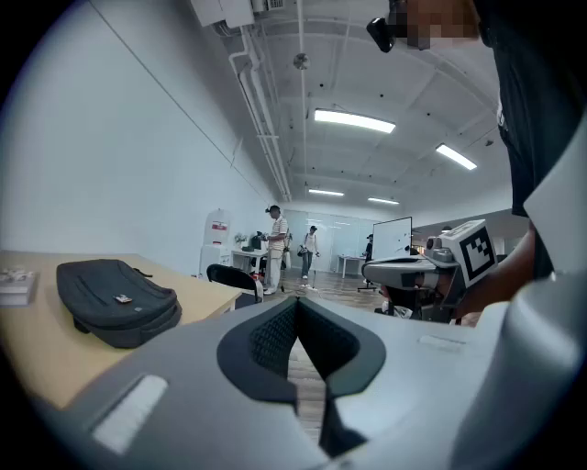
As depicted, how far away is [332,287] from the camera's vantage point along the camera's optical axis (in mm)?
3174

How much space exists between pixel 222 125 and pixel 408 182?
522.0 cm

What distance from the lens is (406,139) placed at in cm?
213.2

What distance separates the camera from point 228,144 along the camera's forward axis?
5.520 feet

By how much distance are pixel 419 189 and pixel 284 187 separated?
4414 mm

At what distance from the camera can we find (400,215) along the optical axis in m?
4.342

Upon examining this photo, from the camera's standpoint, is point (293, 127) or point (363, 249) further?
point (363, 249)

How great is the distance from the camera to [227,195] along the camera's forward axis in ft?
6.361

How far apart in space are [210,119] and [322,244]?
4248mm

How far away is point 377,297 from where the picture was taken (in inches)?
105.23

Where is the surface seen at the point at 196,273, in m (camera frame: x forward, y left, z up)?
(1.446, 1.182, -0.488)

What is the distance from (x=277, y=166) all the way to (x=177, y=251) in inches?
97.50

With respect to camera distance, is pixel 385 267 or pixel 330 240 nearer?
pixel 385 267

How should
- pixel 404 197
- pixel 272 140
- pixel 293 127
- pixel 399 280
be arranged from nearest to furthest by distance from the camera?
pixel 399 280
pixel 272 140
pixel 293 127
pixel 404 197

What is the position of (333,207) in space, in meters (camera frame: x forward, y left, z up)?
(4.646, -1.345, 0.864)

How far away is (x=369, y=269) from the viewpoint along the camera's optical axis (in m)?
0.173

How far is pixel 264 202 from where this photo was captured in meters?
3.642

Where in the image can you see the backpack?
(114,298)
